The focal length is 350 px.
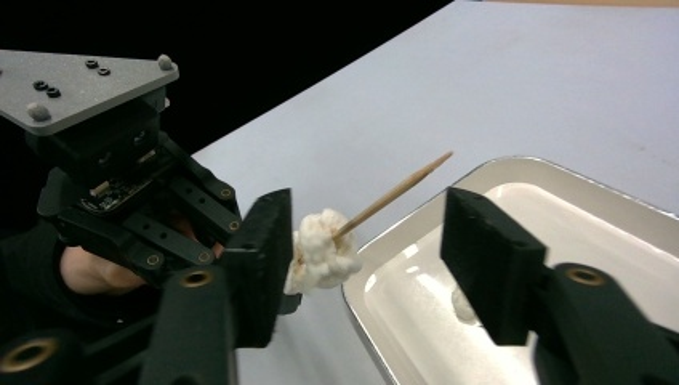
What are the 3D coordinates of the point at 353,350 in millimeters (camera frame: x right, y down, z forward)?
(8, 88, 193)

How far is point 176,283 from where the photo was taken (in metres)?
0.07

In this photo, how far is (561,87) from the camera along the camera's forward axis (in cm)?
28.7

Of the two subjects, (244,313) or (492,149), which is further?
(492,149)

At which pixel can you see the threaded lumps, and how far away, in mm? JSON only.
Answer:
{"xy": [321, 251], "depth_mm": 119}

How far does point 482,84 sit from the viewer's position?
33.7 cm

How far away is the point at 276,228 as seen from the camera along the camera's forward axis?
83 millimetres

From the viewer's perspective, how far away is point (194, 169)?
18.9 cm

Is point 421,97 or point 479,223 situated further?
point 421,97

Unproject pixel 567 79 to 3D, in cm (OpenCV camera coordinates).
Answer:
(19.3, -9.5, 29.2)

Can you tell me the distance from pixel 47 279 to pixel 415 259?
0.22 meters

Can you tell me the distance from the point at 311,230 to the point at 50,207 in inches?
5.18

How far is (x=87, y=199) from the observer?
0.16 metres

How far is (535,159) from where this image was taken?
0.21 meters

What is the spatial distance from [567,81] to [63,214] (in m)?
0.36

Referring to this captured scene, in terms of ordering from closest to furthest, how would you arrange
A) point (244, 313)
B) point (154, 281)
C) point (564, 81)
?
point (244, 313) → point (154, 281) → point (564, 81)

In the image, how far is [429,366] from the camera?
0.17m

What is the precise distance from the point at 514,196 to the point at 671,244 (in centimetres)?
7.8
